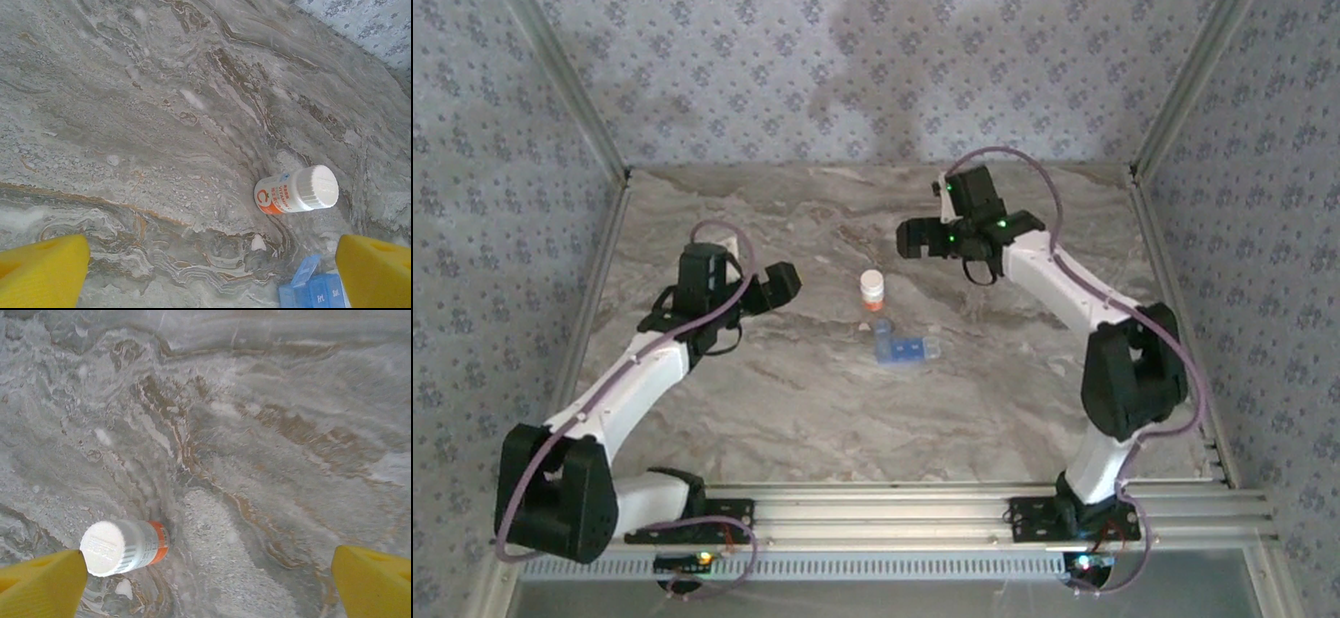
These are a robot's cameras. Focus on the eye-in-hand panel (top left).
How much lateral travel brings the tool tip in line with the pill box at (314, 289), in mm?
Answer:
right: 116 millimeters
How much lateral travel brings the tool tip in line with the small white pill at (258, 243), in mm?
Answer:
right: 53 millimeters
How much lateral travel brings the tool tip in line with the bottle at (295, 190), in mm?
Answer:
right: 82 millimeters
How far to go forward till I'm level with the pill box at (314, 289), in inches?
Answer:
4.7 inches
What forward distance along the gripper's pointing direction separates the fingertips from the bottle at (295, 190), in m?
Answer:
0.138 meters
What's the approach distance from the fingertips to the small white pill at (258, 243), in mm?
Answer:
145 millimeters
